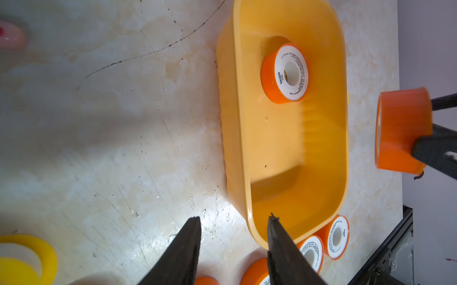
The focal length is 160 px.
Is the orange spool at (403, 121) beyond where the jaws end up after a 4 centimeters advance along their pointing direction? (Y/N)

Y

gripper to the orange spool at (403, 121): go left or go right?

right

